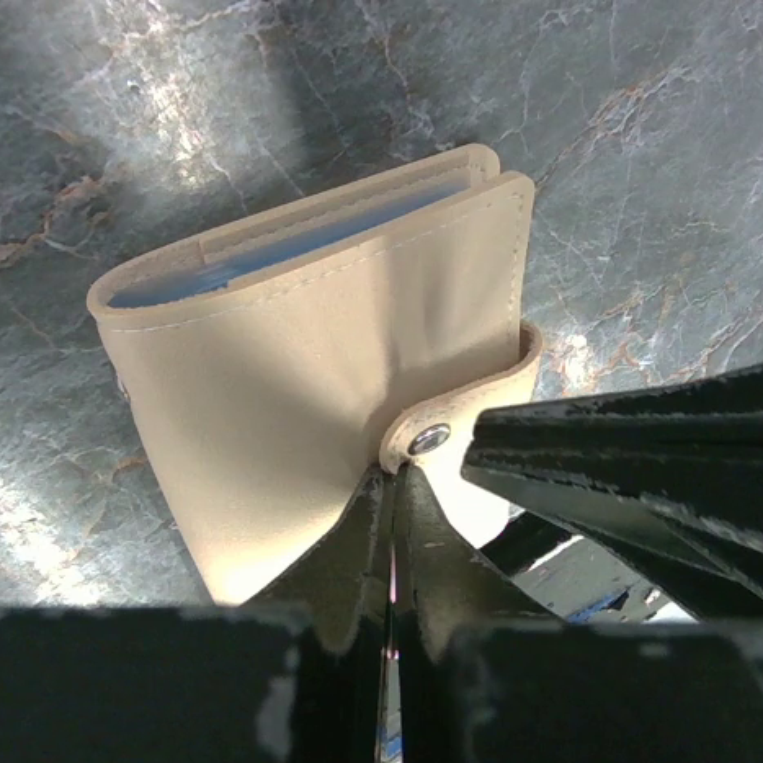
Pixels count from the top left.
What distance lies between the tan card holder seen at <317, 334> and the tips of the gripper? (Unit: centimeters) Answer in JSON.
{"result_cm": 4.5}
